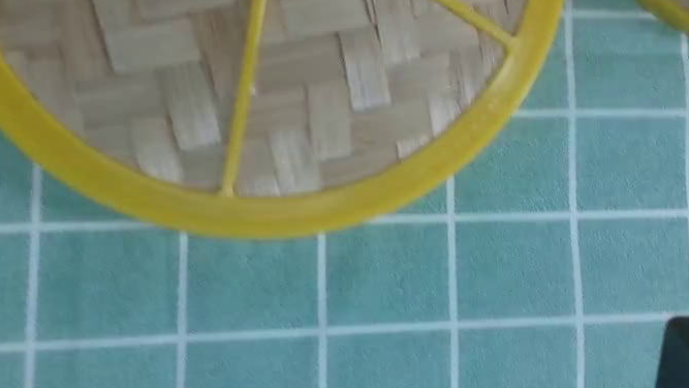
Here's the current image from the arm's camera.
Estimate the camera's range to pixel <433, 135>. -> Around 320mm.
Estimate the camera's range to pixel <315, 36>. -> Around 303mm.
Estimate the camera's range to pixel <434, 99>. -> Around 318mm.
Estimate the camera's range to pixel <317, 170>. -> Around 310mm.
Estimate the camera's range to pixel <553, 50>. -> Around 348mm.
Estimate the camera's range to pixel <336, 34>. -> Around 304mm.
